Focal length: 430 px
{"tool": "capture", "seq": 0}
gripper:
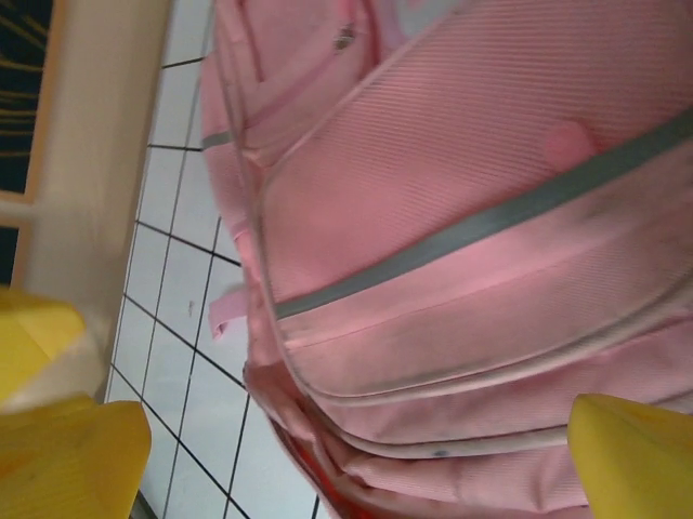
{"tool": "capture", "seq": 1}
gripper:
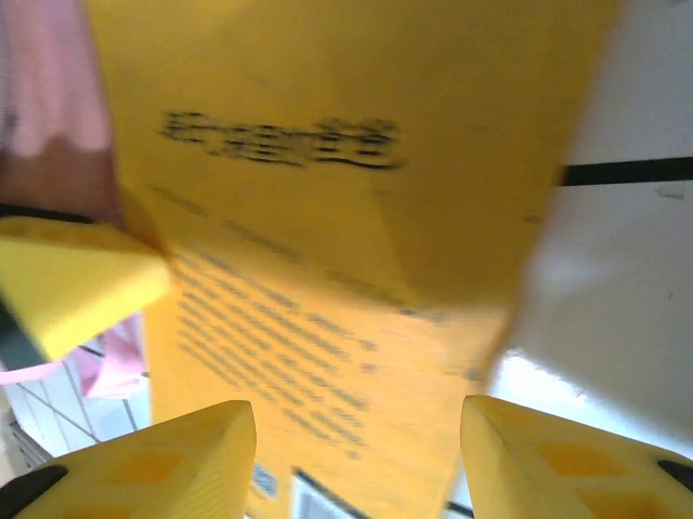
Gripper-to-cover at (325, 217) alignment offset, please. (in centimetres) left by 0.7cm / up by 3.5cm
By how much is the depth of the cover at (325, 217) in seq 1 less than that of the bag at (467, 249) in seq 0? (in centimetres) 5.0cm
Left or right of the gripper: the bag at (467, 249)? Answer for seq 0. right
